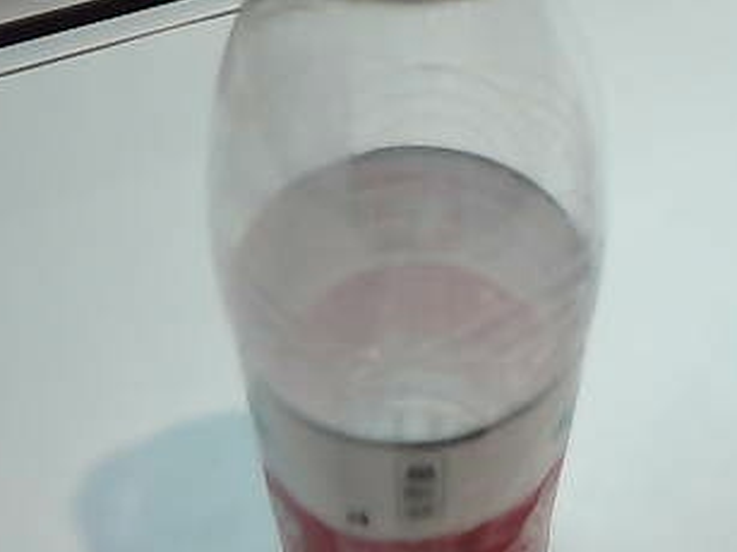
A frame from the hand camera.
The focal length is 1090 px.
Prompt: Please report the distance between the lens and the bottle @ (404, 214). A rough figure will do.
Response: 0.15 m

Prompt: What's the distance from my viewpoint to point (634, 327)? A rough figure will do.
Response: 0.34 m

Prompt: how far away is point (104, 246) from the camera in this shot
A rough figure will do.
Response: 0.37 m

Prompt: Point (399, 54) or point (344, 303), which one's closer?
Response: Point (399, 54)

